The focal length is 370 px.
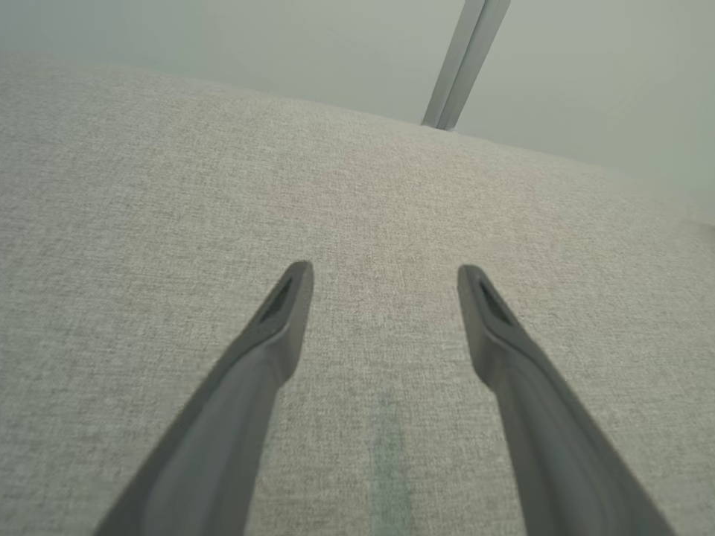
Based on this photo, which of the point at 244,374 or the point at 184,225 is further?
the point at 184,225

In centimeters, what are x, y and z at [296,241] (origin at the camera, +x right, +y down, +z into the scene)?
(-2.9, -1.3, 17.7)

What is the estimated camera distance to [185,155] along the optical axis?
204mm

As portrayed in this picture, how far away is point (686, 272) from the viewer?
0.813ft

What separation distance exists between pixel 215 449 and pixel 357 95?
1.959 feet

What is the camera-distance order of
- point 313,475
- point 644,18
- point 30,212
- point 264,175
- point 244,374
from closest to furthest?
point 244,374
point 313,475
point 30,212
point 264,175
point 644,18

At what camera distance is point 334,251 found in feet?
0.582

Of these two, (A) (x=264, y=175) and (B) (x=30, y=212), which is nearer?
(B) (x=30, y=212)

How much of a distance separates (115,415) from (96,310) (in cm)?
4.1

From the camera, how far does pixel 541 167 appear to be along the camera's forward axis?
30.7cm

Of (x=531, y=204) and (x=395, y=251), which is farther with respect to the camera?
(x=531, y=204)

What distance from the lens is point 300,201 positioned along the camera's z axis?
19.8 centimetres

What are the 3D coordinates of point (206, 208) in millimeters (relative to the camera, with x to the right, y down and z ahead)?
(-73, -29, 180)

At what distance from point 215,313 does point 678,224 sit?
37.8 centimetres

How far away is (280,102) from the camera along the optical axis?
0.283 m

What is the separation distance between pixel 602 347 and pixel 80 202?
257 millimetres

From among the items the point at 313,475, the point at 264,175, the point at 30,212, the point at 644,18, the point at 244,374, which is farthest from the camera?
the point at 644,18

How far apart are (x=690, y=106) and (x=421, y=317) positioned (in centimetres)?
82.5

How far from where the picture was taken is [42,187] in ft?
0.542

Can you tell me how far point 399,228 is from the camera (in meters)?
0.200

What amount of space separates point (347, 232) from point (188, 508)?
0.479ft

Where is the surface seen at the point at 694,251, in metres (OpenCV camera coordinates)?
(0.270, -0.013, 0.273)

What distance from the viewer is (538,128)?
0.645 metres
